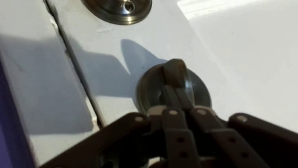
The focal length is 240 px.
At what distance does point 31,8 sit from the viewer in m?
0.18

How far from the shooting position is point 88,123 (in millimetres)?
158

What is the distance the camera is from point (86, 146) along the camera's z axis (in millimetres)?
97

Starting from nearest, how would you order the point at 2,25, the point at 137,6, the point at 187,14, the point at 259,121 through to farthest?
the point at 259,121 < the point at 2,25 < the point at 137,6 < the point at 187,14

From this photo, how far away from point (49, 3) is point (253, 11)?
0.816ft

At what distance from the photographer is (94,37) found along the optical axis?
204 mm

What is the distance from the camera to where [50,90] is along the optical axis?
159 mm

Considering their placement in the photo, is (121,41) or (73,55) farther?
(121,41)

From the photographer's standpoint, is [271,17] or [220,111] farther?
[271,17]

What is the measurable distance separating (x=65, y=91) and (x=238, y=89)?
17.6 cm

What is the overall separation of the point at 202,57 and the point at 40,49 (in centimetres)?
14.2

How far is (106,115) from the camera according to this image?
0.583ft

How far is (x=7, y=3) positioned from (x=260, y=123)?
18.8cm

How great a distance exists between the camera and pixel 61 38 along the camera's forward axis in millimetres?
190

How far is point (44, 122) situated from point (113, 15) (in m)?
0.11

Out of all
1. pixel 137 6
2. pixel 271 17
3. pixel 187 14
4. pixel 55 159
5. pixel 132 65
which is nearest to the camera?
pixel 55 159

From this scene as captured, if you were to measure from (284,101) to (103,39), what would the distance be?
0.649 feet

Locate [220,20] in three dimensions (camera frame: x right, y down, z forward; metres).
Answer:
(0.084, -0.076, 0.296)

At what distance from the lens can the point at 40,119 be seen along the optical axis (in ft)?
0.49

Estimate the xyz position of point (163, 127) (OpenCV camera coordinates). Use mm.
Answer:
(6, 19, 111)

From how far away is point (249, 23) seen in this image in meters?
0.31

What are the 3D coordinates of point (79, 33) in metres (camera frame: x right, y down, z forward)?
(-0.059, -0.043, 0.201)
